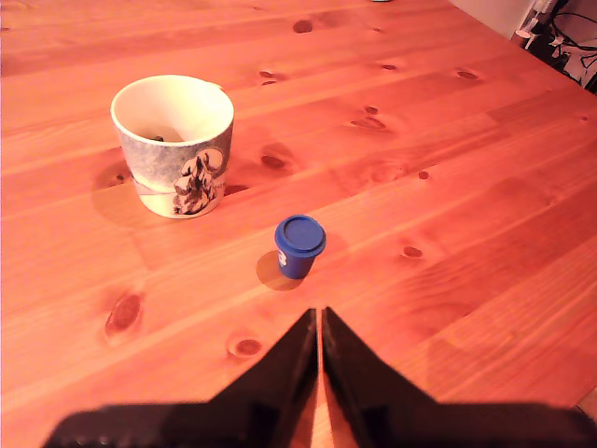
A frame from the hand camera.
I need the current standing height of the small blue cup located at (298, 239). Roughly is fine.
~4cm.
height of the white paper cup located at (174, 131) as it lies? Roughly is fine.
~8cm.
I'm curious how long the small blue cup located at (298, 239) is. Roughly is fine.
~5cm.
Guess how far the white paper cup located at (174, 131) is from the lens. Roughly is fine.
~35cm.
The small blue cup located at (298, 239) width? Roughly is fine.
~3cm.
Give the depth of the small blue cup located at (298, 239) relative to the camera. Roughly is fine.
~29cm.
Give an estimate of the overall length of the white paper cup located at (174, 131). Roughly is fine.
~11cm.
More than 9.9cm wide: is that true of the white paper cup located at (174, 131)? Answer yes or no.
No.
